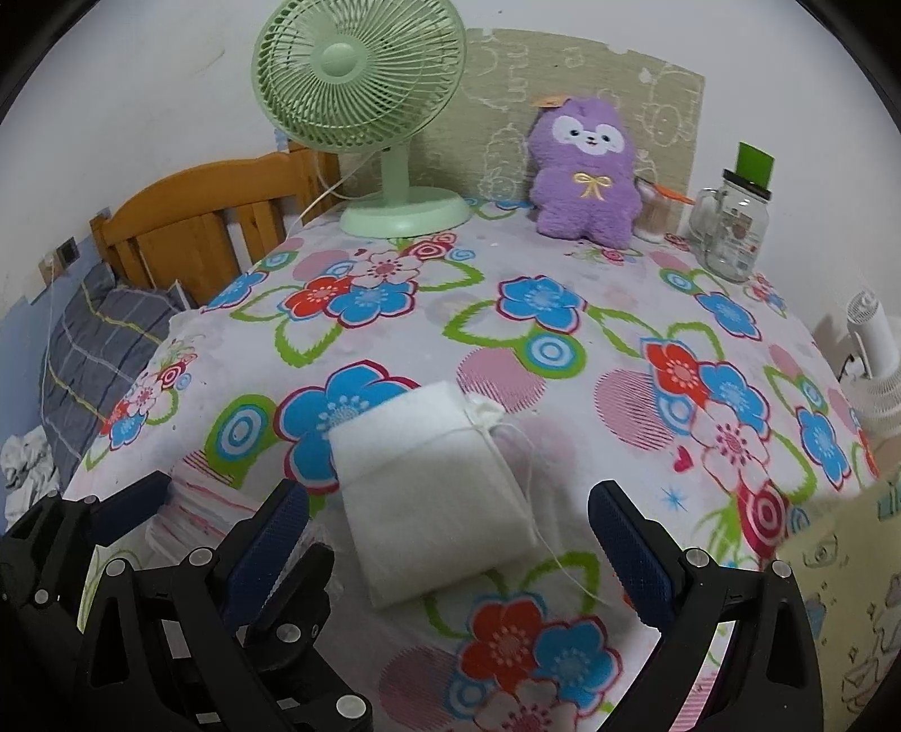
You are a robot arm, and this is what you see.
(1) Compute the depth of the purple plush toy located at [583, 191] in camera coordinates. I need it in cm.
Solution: 32
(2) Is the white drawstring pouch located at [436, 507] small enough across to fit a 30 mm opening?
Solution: no
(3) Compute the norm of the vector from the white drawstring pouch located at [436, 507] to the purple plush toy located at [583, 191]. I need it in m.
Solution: 0.36
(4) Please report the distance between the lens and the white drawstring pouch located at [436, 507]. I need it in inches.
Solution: 5
